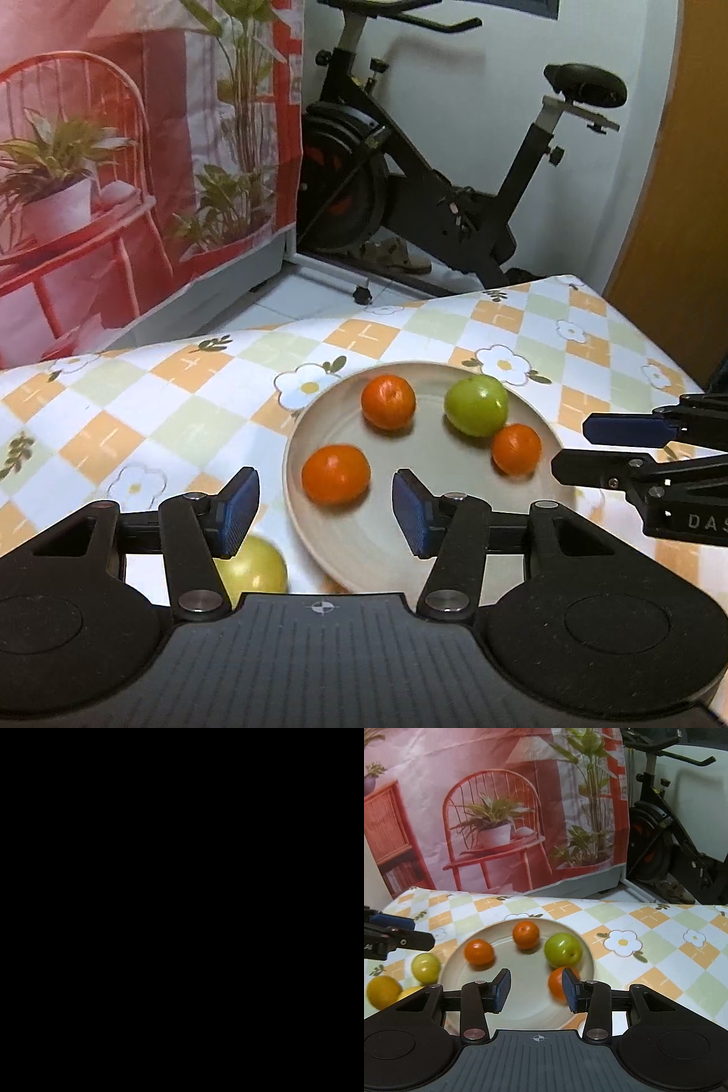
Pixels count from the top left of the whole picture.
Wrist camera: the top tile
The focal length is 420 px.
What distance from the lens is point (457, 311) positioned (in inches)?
17.62

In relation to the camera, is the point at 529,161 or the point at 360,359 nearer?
the point at 360,359

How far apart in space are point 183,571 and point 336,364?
0.30m

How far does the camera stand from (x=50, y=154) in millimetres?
482

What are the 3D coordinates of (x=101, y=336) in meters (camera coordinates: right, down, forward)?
(-0.542, -0.063, 0.750)

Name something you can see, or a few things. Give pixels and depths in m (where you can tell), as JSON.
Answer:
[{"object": "green apple", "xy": [476, 406], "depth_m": 0.285}, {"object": "exercise bike", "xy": [444, 206]}, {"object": "yellow-green fruit", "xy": [251, 570], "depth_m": 0.188}, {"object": "beige plate", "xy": [381, 535], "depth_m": 0.245}, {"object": "orange", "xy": [517, 447], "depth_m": 0.271}]

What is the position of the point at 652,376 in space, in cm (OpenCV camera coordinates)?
(33.2, 1.0, 39.7)

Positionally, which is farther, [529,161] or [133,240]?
[529,161]

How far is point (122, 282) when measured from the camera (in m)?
0.75

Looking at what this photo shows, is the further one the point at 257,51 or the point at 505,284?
the point at 505,284

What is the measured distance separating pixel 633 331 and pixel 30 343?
96.4 cm

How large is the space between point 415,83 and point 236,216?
30.41 inches

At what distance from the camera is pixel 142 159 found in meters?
0.67

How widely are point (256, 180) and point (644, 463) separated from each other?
1069 millimetres

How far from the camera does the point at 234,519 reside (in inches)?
4.07

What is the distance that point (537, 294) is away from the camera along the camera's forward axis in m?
0.50

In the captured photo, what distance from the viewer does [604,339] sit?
437mm

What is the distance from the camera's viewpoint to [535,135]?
2.865ft
